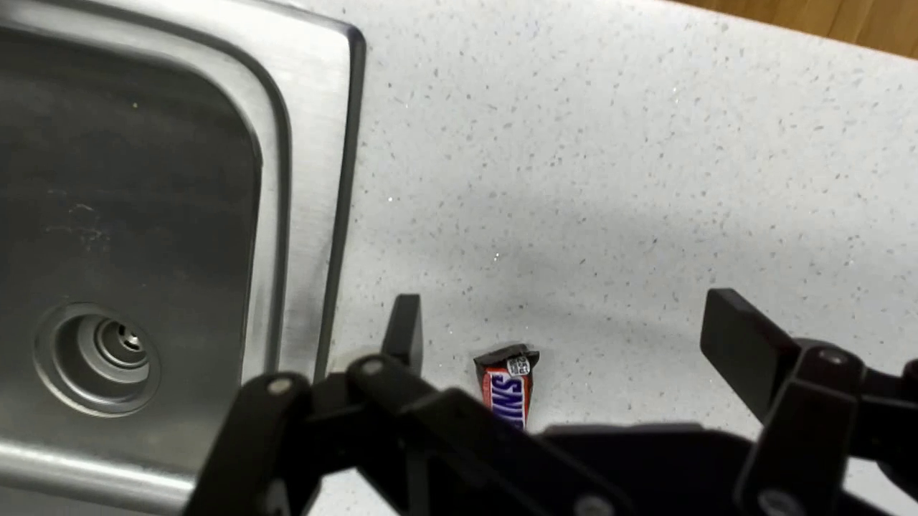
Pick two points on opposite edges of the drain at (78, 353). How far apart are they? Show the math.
True span ≈ 11.2 cm
Edges: (36, 338), (157, 383)
Apparent span = √((157 − 36)² + (383 − 338)²) = 129 px
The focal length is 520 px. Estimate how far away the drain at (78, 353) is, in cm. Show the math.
Distance = focal length × true span ÷ apparent span = 520 × 11.2 ÷ 129 = 45.1 cm
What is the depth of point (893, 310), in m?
0.29
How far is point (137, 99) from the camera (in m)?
0.39
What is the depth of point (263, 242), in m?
0.29
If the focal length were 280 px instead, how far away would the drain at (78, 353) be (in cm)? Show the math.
Distance = focal length × true span ÷ apparent span = 280 × 11.2 ÷ 129 = 24.3 cm
